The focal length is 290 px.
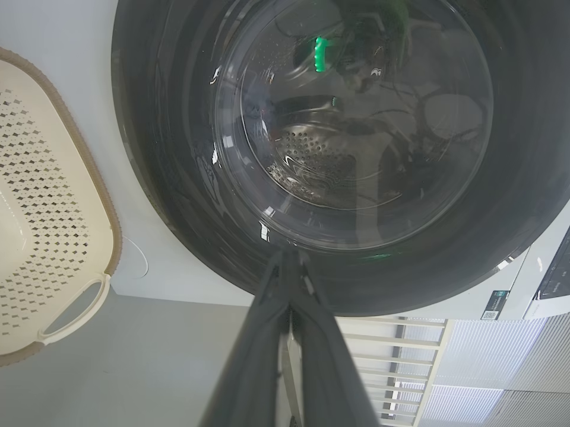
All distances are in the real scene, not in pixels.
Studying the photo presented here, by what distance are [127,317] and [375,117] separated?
603mm

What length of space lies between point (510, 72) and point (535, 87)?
0.025m

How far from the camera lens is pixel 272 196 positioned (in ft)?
1.254

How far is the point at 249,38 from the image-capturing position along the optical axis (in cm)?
28.9

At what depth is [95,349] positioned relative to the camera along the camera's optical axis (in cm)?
52.8

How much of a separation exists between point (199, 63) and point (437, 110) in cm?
24.4

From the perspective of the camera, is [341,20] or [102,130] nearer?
[341,20]

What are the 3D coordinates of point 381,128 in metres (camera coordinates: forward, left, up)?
(0.312, -0.107, 0.094)

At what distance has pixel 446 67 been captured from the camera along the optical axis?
0.881ft

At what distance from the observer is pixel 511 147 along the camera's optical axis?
0.861 feet

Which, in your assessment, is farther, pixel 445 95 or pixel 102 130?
pixel 102 130

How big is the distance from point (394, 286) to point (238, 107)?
288 mm

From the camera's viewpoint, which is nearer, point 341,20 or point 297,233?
point 341,20

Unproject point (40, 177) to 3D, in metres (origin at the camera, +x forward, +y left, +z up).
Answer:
(0.383, 0.320, 0.048)

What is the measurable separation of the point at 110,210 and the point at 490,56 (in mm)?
475

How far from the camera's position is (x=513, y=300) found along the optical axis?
387 mm

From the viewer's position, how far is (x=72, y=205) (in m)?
0.401

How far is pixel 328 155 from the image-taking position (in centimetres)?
34.2

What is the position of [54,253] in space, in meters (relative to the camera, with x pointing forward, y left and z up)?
(0.417, 0.326, -0.057)

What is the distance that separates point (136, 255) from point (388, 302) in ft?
1.283

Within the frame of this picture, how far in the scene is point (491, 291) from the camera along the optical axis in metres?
0.384
